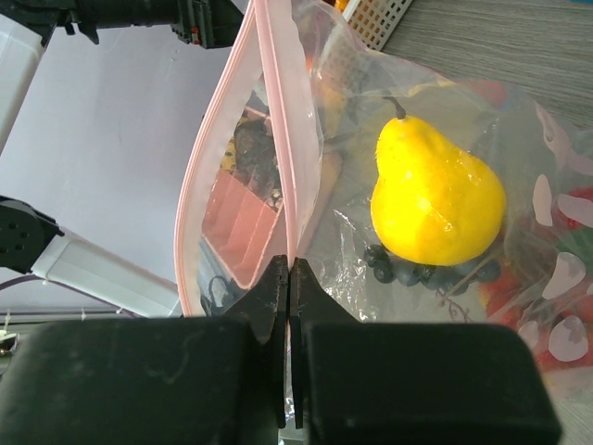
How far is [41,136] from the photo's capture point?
0.596m

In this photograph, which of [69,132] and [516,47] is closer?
[516,47]

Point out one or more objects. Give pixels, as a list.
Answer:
- pear (435, 199)

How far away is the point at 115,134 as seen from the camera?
0.650m

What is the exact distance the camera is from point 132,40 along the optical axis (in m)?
0.587

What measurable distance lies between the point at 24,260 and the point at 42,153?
31.7 centimetres

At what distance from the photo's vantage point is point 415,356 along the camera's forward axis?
0.108ft

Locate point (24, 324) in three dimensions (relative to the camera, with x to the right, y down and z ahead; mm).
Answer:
(-514, 193, 675)

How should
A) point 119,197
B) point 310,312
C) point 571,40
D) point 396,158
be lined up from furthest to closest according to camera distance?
point 119,197, point 571,40, point 396,158, point 310,312

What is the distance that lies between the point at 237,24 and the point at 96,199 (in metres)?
0.442

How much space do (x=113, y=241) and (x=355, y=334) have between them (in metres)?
0.823

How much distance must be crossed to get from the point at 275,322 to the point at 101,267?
0.435m

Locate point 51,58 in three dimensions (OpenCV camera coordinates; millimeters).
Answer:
(-378, -250, 550)

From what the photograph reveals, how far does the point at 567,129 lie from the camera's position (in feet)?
0.990

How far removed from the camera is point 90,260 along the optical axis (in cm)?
43.4

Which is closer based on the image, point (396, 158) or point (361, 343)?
point (361, 343)

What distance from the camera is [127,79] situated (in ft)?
2.010

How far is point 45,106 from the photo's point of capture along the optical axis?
57.7cm
